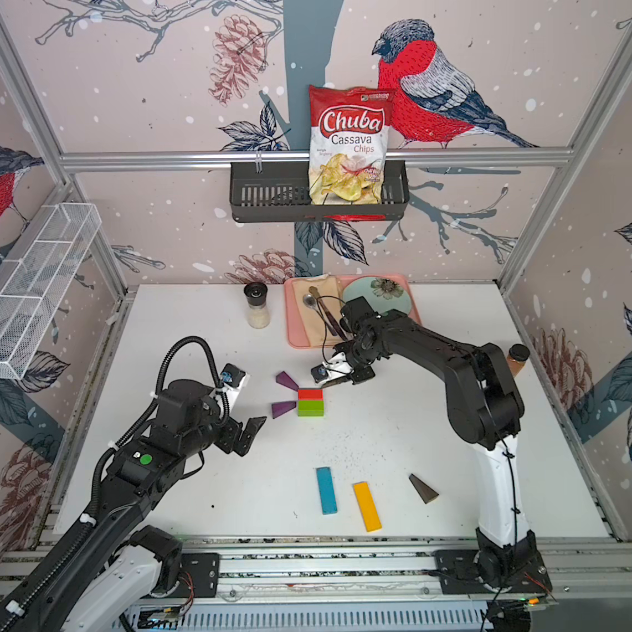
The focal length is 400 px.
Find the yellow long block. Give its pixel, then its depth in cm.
(369, 512), 81.6 cm
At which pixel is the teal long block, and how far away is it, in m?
(328, 502), 0.825 m
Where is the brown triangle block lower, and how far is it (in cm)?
(427, 493), 82.3 cm
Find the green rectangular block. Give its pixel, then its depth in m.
(306, 408), 0.960 m
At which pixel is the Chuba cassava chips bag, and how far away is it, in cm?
(349, 128), 84.7 cm
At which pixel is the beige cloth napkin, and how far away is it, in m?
(317, 332), 1.107 m
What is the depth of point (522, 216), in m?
1.083
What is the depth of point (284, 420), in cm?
95.7
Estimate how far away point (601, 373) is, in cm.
89.9
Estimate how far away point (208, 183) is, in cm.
101.6
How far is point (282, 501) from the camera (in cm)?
83.4
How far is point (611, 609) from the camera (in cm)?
75.8
